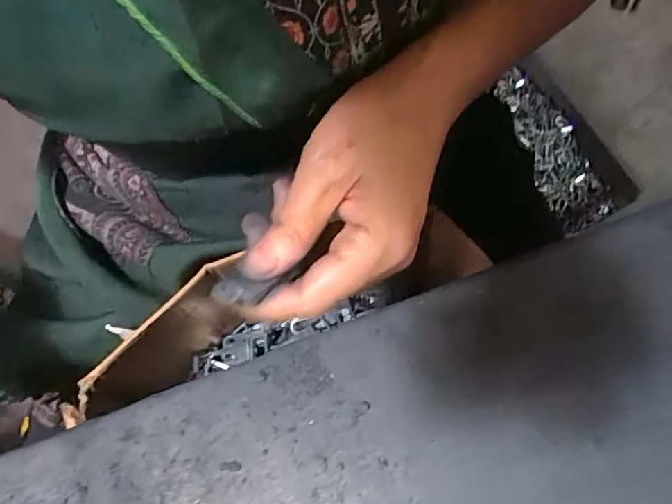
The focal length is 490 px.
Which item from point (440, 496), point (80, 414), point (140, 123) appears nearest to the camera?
point (440, 496)

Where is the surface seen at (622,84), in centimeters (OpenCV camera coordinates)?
(70.4, -40.6, 120.0)

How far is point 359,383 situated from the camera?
21.2 centimetres

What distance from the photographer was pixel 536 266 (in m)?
0.224

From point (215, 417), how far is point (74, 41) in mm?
164

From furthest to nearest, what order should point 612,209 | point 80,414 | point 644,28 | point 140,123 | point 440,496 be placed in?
point 644,28 → point 612,209 → point 80,414 → point 140,123 → point 440,496

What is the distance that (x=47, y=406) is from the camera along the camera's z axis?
412mm

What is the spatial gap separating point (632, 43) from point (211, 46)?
136.3cm

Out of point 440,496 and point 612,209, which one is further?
point 612,209

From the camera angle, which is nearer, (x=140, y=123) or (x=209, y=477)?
(x=209, y=477)

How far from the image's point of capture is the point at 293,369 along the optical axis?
0.217 m

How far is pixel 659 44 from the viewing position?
117.5cm

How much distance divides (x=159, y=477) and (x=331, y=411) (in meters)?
0.076

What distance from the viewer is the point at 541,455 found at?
0.191 meters

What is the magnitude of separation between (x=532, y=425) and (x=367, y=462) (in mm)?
70

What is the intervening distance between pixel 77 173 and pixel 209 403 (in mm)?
294

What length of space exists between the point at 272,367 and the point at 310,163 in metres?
0.091

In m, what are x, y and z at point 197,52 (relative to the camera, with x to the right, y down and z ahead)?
(-0.052, -0.076, 0.201)

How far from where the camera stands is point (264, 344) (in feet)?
1.360

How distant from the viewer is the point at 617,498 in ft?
0.603

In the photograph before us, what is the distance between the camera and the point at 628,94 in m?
1.171

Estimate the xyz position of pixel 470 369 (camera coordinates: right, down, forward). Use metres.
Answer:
(0.060, 0.053, 0.211)

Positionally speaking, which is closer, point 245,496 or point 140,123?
point 245,496
